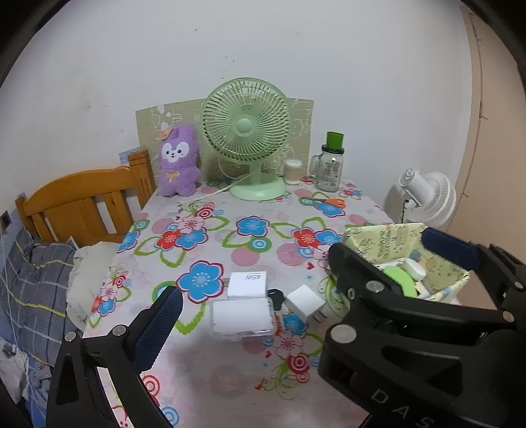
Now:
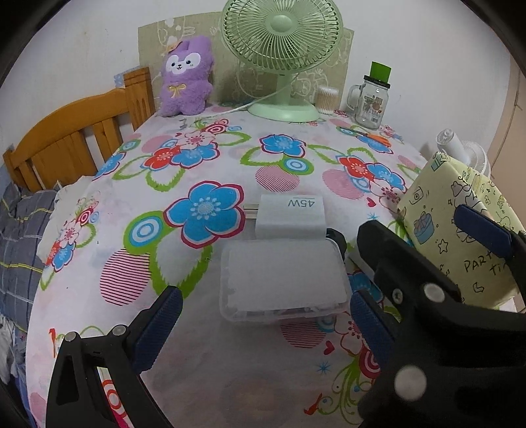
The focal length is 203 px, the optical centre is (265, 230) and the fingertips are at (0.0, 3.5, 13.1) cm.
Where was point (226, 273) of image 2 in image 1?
[212, 316]
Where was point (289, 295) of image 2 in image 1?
[244, 325]
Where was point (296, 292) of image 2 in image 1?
[246, 324]
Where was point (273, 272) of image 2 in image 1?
[235, 315]
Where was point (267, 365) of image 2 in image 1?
[234, 361]
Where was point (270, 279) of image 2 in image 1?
[233, 318]
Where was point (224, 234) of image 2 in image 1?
[212, 296]
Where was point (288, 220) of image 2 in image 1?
[245, 287]
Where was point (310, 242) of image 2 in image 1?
[255, 299]
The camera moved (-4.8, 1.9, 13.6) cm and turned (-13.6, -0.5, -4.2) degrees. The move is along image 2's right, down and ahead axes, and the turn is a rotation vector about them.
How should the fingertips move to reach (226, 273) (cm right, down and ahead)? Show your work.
Match in image 1: (212, 316)
Lens distortion: too large to triangulate
Depth by eye ≈ 12.4 cm
Right of the camera ≈ -2.5 cm
Down from the camera ≈ 2.8 cm
Offset = (right, down, depth) - fingertips = (-2.5, 2.8, 12.4) - (0.0, 3.5, 13.1) = (-2.5, -0.7, -0.7) cm
Between the fingers? maybe
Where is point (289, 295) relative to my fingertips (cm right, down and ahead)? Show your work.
Match in image 1: (244, 325)
Lens distortion: too large to triangulate
Depth by eye ≈ 11.6 cm
Right of the camera ≈ 1.4 cm
Down from the camera ≈ 3.9 cm
Offset = (right, down, depth) - fingertips = (1.4, 3.9, 11.6) - (0.0, 3.5, 13.1) = (1.4, 0.4, -1.5) cm
Between the fingers? yes
